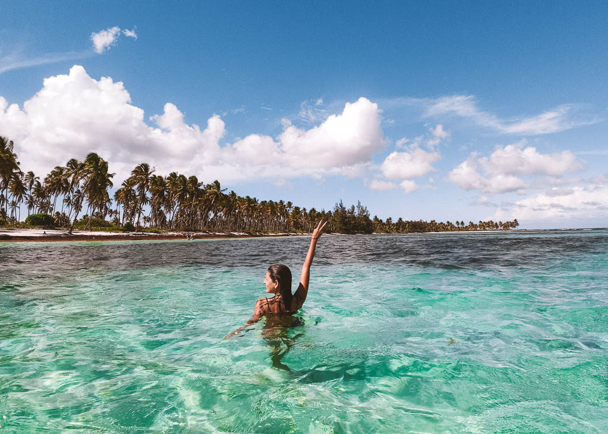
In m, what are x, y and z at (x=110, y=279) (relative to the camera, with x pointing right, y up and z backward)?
(-7.63, -2.48, -12.96)

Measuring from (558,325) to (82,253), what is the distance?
96.5 ft

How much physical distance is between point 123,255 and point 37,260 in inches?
237

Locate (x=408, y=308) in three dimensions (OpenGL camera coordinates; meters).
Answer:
(2.63, -2.33, -8.56)

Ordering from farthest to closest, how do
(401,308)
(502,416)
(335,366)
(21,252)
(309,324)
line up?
(21,252) > (401,308) > (309,324) > (335,366) > (502,416)

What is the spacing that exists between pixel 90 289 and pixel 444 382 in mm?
10856

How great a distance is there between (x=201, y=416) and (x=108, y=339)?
3.55 m

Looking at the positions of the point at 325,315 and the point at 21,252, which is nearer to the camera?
the point at 325,315

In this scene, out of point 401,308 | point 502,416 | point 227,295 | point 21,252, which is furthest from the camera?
point 21,252

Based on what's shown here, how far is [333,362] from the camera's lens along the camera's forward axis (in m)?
4.82

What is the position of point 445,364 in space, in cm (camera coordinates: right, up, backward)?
(199, -209, -477)

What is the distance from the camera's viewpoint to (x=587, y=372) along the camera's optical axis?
4.43m

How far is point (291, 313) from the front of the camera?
5631 millimetres

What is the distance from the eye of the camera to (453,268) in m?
16.6

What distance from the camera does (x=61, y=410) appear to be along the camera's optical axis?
332 cm

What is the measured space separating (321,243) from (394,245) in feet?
55.8

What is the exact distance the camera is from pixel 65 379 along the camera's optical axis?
4.10m

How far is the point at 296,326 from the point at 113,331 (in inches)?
142

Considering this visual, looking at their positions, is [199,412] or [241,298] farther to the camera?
[241,298]

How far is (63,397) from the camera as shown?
361 centimetres

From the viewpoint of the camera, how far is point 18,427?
2.94 meters

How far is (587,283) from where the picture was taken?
11.2 m

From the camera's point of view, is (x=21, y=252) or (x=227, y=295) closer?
(x=227, y=295)
